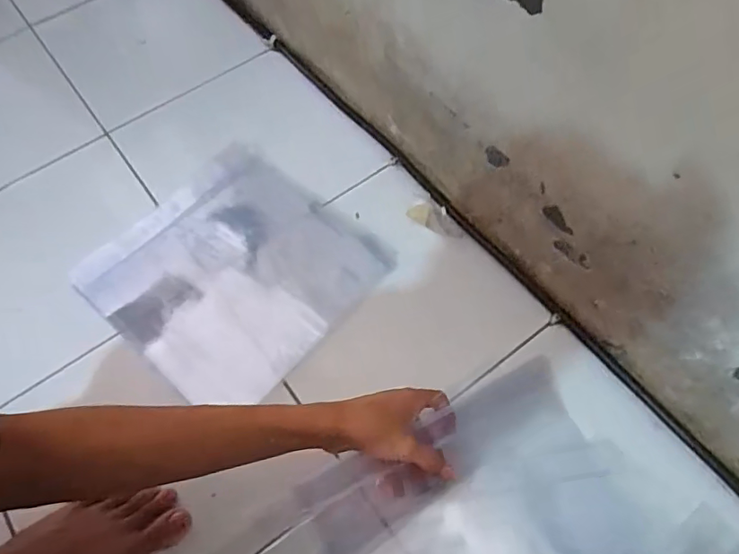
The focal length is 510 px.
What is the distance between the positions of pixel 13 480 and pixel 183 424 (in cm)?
12.3

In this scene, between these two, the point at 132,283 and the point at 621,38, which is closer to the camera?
the point at 621,38

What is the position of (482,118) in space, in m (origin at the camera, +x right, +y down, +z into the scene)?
(0.113, -0.157, 0.523)

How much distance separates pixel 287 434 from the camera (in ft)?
1.386

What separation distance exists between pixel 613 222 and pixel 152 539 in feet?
1.689

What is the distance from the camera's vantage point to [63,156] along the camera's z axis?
0.735 metres

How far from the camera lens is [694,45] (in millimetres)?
354

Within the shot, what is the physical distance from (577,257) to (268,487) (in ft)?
1.252

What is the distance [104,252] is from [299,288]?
0.250 metres

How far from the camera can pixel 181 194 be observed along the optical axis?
26.15 inches

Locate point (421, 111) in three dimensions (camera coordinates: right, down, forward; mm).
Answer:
(62, -195, 621)

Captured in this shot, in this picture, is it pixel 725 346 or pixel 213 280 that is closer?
pixel 725 346

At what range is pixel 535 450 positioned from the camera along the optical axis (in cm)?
49.8

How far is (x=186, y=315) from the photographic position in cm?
60.1

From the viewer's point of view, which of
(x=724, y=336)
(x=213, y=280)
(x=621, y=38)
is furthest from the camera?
(x=213, y=280)

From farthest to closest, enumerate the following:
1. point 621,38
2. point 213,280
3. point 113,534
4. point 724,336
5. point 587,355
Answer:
1. point 213,280
2. point 587,355
3. point 113,534
4. point 724,336
5. point 621,38

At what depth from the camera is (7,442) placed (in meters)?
0.370

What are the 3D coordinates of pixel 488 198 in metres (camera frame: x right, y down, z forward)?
(0.135, -0.088, 0.588)

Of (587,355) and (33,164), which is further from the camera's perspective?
(33,164)

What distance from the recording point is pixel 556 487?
1.614 feet

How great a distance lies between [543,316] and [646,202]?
206 millimetres

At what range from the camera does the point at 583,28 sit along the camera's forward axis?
1.259 feet

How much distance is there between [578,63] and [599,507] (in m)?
0.400
